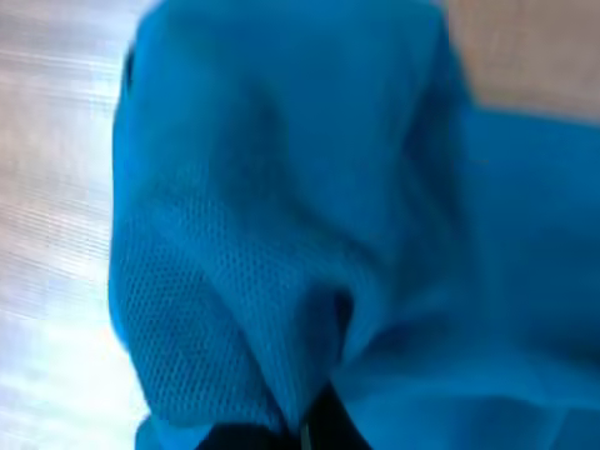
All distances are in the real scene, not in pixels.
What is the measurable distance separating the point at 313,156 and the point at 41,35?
17.3cm

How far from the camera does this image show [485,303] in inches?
8.00

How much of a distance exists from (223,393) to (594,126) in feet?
0.70

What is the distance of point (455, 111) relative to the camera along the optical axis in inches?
7.81

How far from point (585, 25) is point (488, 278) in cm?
12.9

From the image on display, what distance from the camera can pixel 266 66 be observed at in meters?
0.19

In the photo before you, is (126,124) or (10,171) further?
(10,171)

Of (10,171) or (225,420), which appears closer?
(225,420)

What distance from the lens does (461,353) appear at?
0.668 feet

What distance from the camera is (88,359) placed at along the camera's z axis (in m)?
0.24

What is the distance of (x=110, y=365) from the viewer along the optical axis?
24.4cm

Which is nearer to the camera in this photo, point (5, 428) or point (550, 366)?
point (550, 366)

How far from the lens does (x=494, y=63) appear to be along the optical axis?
201 mm

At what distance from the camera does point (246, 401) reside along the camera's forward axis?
6.8cm

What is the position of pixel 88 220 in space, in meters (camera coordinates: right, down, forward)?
(-0.124, -0.003, 0.233)

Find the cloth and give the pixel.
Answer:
(390, 250)

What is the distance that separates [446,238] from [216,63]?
13.9 cm

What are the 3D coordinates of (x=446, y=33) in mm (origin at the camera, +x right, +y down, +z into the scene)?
(72, -95, 201)
